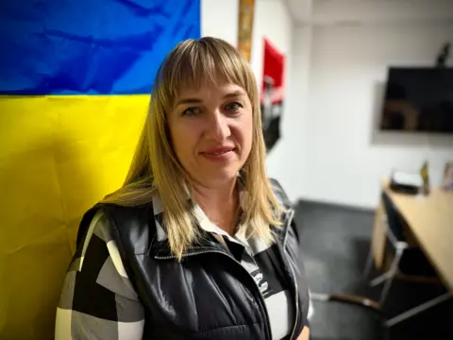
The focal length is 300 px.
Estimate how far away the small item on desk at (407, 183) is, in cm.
262.7
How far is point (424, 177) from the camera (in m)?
2.582
